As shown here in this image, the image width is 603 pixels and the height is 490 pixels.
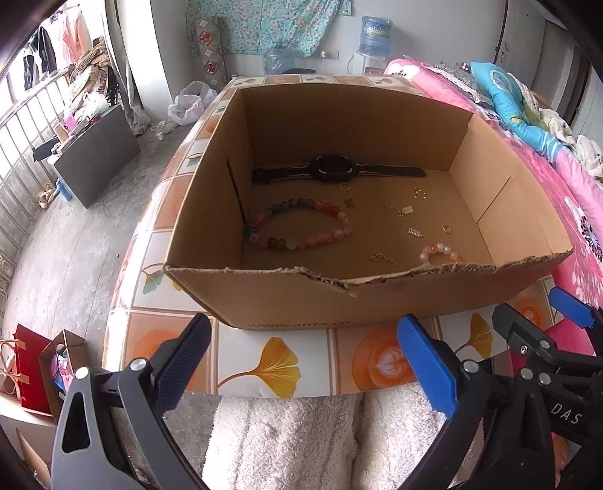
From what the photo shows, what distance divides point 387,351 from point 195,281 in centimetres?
15.5

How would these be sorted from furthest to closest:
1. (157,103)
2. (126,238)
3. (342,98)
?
(157,103), (126,238), (342,98)

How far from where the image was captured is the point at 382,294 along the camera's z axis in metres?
0.105

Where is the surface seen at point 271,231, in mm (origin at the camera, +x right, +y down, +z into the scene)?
(-29, -22, 228)

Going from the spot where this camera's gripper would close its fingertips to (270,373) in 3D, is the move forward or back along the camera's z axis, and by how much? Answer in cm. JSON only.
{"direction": "forward", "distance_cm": 3.2}

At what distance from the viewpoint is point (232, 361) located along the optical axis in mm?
166

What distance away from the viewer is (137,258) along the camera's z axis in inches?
8.43

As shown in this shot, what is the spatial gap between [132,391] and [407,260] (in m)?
0.230

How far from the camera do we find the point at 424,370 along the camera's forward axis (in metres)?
0.076

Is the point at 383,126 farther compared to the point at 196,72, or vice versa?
the point at 196,72

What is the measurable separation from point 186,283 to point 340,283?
0.068 m

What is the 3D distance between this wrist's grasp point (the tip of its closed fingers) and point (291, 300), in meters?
0.024

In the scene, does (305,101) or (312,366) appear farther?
(305,101)

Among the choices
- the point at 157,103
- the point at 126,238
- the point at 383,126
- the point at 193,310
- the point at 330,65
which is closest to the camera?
the point at 193,310

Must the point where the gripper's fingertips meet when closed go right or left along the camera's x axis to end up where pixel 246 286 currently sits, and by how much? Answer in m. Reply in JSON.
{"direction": "left", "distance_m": 0.023}

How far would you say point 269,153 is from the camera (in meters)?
0.269

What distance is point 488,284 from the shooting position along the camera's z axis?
0.362 feet

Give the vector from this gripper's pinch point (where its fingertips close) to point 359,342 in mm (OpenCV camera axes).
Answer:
(47, 37, 43)

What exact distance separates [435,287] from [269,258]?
0.148 metres

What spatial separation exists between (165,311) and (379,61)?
2.091m

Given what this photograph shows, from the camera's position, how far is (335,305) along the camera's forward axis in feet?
0.396

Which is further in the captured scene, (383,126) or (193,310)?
(383,126)

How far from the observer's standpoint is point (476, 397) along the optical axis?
0.046 meters

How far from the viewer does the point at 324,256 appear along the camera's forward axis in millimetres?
214

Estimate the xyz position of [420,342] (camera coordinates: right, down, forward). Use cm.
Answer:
(5.0, 3.7, 8.3)

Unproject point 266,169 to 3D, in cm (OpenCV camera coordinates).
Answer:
(-4.4, -10.6, 27.4)

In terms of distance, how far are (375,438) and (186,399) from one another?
1.892 feet
